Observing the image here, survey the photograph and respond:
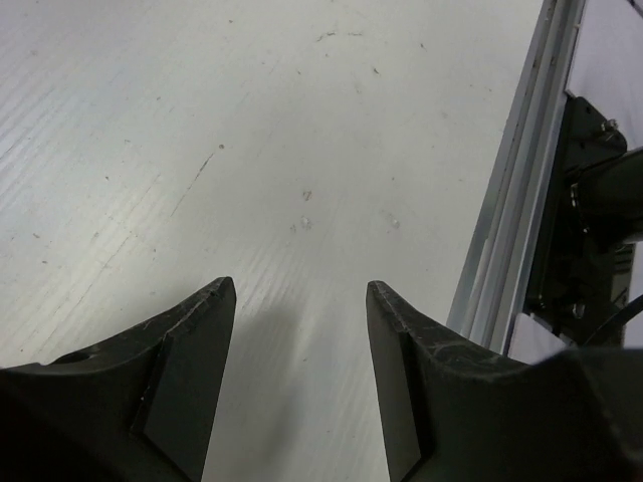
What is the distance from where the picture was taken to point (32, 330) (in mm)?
141

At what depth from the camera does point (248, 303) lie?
177mm

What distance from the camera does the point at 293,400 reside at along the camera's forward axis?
0.577 ft

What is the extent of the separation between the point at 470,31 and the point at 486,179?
0.395ft

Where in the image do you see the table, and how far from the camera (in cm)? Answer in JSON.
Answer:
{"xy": [301, 121], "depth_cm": 21.1}

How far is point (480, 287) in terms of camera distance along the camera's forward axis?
245 mm

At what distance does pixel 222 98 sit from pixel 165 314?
0.418 ft

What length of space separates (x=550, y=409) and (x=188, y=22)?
8.67 inches

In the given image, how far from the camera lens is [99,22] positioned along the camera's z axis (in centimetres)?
17.7

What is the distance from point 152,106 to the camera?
0.178 meters

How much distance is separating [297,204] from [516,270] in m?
0.158

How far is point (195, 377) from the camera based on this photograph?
104mm

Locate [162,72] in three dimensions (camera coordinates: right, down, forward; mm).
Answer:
(-71, -81, 184)

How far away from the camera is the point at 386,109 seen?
0.239 metres

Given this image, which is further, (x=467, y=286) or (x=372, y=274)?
(x=467, y=286)

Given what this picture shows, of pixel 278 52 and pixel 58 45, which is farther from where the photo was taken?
pixel 278 52

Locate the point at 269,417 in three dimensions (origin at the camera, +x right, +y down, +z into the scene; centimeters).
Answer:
(-1.9, 7.5, 17.0)

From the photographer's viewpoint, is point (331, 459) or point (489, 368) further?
point (331, 459)
